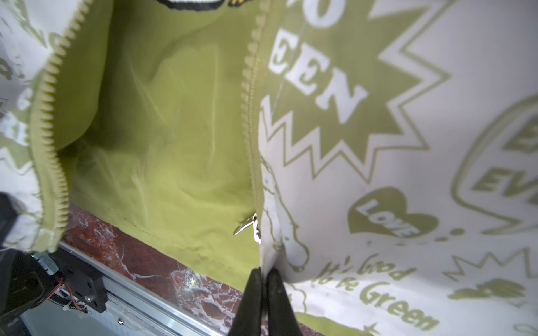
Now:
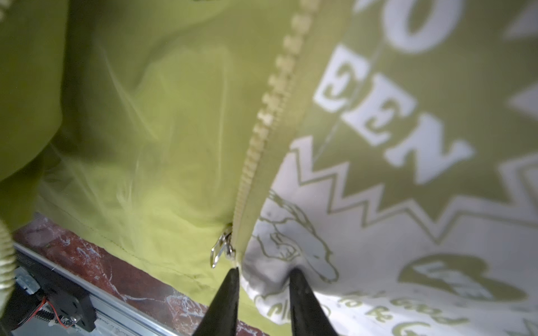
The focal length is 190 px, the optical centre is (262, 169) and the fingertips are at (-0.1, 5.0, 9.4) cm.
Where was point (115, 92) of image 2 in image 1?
[134, 86]
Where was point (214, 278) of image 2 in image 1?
[212, 249]
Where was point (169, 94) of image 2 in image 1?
[176, 82]
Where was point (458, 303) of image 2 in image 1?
[400, 243]
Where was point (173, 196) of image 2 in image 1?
[177, 170]
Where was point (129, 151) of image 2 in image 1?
[143, 136]
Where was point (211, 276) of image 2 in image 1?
[210, 247]
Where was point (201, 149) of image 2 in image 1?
[201, 128]
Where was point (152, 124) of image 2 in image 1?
[162, 110]
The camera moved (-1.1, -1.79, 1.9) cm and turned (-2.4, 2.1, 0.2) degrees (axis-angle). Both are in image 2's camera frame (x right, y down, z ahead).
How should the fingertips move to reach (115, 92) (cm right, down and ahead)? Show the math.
Match in image 1: (134, 86)
Lens distortion: small, but non-square pixels can throw off triangulation
Depth by eye ≈ 9.6 cm
Right of the camera ≈ -7.4 cm
Down from the camera ≈ -3.7 cm
Offset = (right, down, depth) - fingertips = (-7.4, -3.7, 9.6) - (-0.1, 5.0, 9.4) = (-7.3, -8.7, 0.2) cm
Would the fingertips close on that exact spot? no
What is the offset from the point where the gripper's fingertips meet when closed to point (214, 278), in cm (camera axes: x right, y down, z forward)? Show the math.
Match in image 1: (212, 249)
Lens distortion: small
With the camera's turn undone = (212, 249) rotated by (2.4, -2.1, -0.2) degrees = (206, 241)
Parallax in y = 241 - 278 = -37 px
Pixels from centre = 241 - 169 = 72 px
Depth = (focal length × move down - pixels from centre × move ahead) / parallax = (190 × (-1.79) - 72 × 1.9) / (-37) = (-340.1 - 136.8) / (-37) = -476.9 / (-37) = 12.9 cm
Right of the camera ≈ -3.3 cm
Down from the camera ≈ 6.9 cm
Offset = (right, down, depth) - fingertips = (-3.3, 6.9, 12.9) - (-0.1, 5.0, 9.4) = (-3.2, 1.9, 3.5) cm
Would the fingertips close on that exact spot? no
